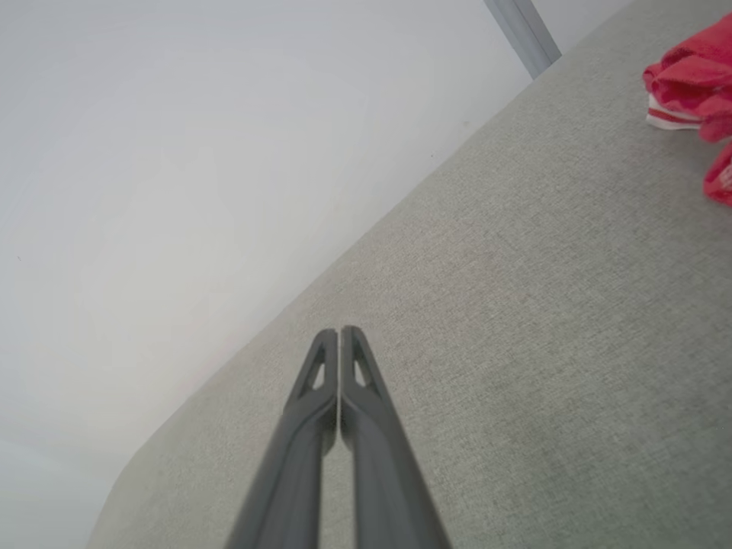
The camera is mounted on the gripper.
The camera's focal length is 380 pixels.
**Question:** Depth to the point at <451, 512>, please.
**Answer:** 17.9cm

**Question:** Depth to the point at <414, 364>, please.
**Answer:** 24.2cm

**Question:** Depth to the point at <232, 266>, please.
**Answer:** 51.2cm

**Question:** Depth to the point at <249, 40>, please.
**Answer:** 40.2cm

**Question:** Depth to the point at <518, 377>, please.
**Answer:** 19.3cm

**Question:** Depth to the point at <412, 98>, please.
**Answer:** 47.1cm

